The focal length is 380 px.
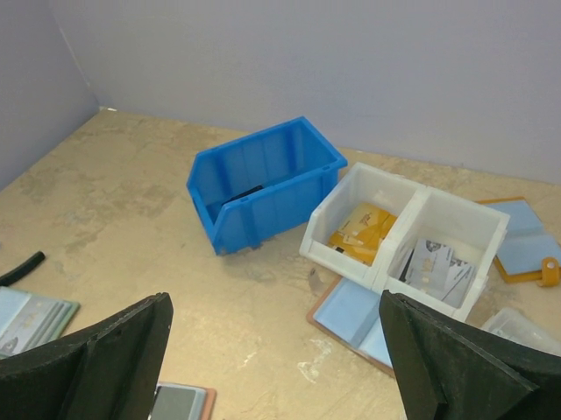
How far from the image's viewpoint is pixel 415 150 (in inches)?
28.91

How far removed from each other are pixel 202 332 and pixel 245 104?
49.4 centimetres

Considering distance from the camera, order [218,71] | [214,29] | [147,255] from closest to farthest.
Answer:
[147,255] < [214,29] < [218,71]

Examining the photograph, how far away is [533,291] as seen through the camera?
0.528m

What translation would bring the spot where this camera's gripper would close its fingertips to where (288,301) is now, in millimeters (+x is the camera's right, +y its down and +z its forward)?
(14, 106, 410)

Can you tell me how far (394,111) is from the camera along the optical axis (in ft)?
2.284

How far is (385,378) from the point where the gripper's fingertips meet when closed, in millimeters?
392

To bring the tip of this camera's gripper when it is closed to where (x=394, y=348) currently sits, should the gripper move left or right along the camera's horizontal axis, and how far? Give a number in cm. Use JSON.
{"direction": "right", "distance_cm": 4.0}

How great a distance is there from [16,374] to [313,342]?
18.97 inches

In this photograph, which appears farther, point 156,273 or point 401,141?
point 401,141

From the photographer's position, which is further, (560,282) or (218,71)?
(218,71)

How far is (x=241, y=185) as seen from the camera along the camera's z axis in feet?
2.345

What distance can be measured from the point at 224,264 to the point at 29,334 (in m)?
0.299

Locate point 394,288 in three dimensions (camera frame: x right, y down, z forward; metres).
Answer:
(0.152, 0.105, 0.505)

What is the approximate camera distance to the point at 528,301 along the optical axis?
0.519 metres

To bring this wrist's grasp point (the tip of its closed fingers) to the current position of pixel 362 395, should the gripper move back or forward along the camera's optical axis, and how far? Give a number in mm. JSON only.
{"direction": "forward", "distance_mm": 310}

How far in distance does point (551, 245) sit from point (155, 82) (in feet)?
2.770

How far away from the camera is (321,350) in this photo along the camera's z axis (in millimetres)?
502

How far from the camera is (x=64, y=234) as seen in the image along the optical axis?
27.70 inches

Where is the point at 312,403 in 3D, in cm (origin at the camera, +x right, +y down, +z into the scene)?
(3.9, 23.7, 45.9)

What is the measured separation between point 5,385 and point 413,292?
0.495 metres

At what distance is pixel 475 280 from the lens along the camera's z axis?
0.465 m

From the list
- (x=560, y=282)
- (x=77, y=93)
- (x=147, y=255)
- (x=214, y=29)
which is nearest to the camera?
(x=560, y=282)

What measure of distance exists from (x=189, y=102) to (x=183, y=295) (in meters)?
0.491

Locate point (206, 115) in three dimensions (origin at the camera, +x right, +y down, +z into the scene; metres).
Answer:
(-0.173, -0.222, 0.892)

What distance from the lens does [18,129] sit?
84.8cm
